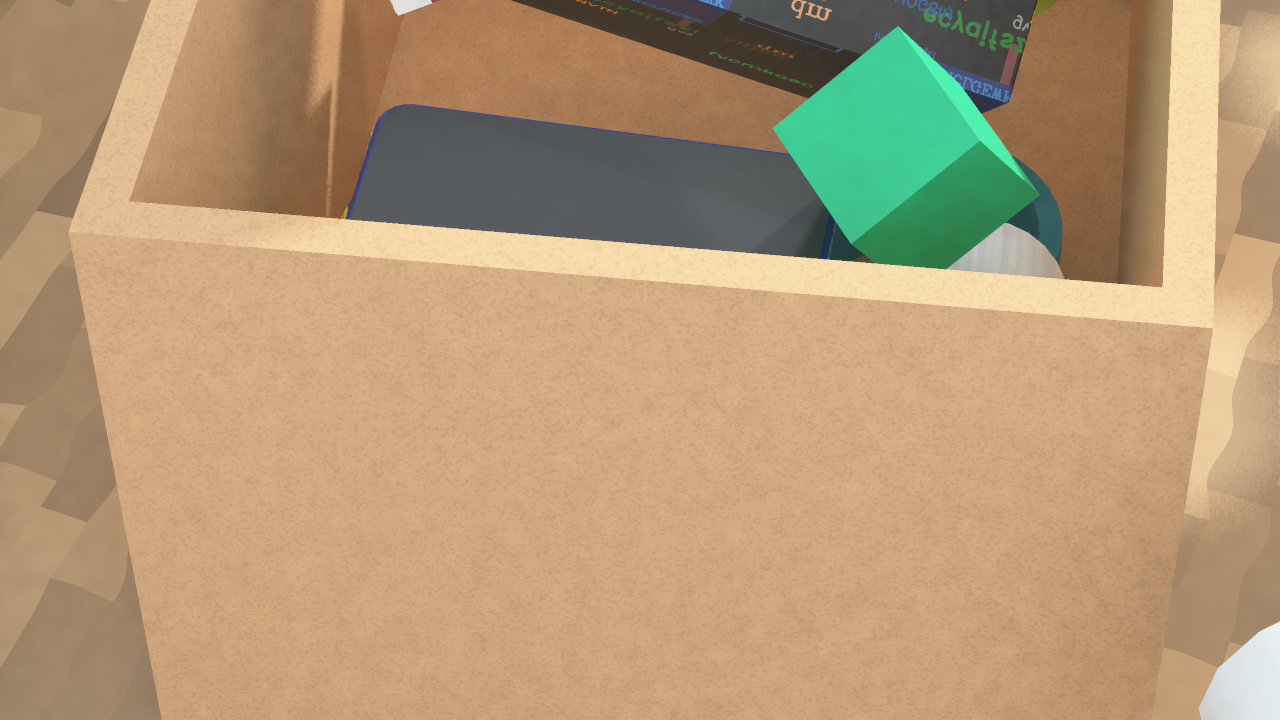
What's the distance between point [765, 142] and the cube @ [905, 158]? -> 11.2in
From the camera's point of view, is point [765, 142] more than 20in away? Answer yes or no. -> Yes
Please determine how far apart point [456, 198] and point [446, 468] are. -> 4.1in
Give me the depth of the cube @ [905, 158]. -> 37.2in
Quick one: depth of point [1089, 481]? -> 35.8in
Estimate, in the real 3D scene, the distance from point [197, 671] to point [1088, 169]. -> 15.3in
